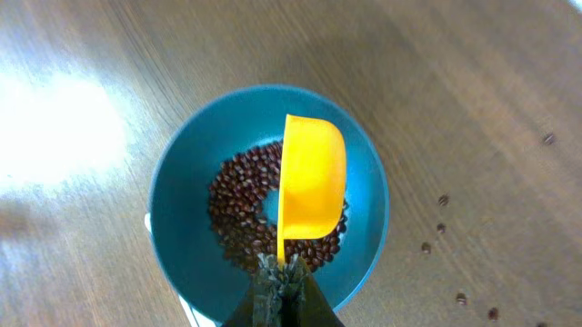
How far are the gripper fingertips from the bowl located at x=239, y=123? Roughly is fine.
approx. 7 in
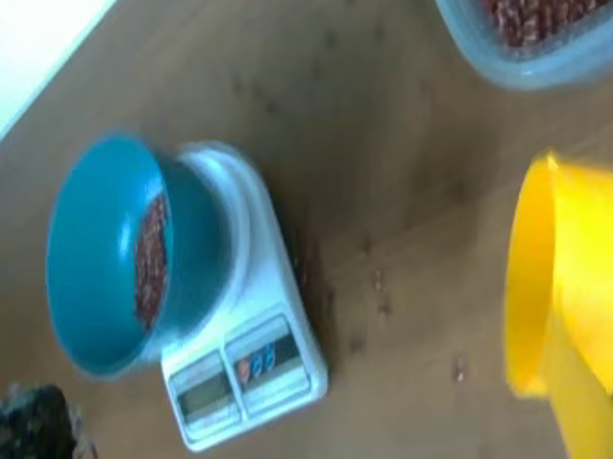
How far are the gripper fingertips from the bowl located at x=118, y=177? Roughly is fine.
approx. 17 in
